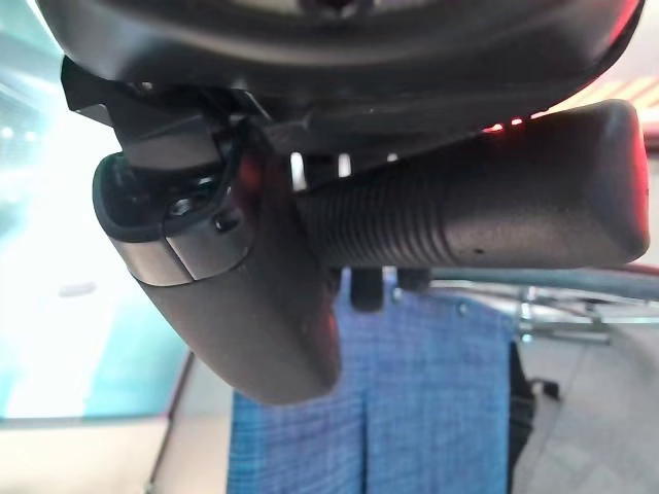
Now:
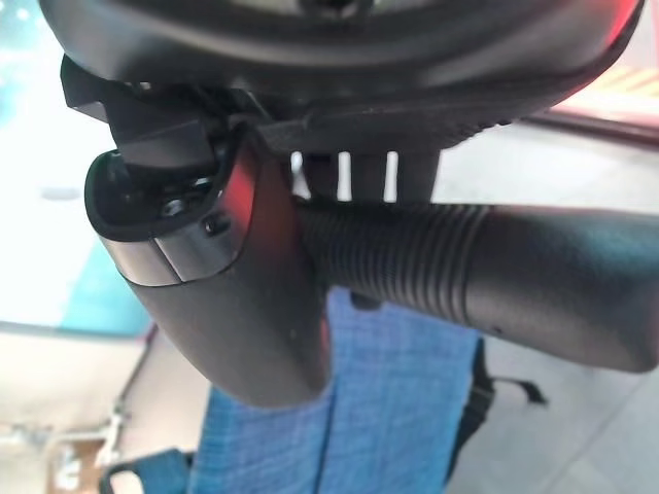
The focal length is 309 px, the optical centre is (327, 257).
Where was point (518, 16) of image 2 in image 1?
on the gripper
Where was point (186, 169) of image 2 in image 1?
on the gripper
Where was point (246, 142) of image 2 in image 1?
on the gripper
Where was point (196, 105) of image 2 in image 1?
on the gripper
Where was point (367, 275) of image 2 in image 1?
on the gripper
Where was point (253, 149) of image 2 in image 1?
on the gripper
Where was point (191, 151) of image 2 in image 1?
on the gripper
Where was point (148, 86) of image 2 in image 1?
on the gripper
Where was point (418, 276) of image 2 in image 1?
moved
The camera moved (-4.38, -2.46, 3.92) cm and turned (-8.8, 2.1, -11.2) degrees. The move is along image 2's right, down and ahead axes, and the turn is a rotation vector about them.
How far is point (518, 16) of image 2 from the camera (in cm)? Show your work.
In image 1: it moves with the camera, so can't triangulate
Depth by eye ≈ 4.5 cm
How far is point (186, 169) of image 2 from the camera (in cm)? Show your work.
In image 1: it moves with the camera, so can't triangulate
Depth by eye ≈ 6.4 cm
